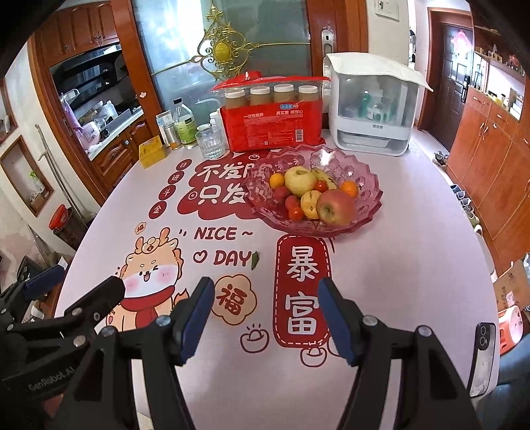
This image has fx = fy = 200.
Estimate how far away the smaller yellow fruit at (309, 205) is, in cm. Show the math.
Actual size ≈ 5.4 cm
Edge pixels: (308, 219), (311, 190)
Size in the image = √((311 − 308)² + (219 − 190)²) = 29 px
Depth = focal length × actual size / size in the image = 200 × 5.4 / 29 = 37.2 cm
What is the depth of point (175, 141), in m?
0.665
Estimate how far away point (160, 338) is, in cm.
6.6
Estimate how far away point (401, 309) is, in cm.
26.1
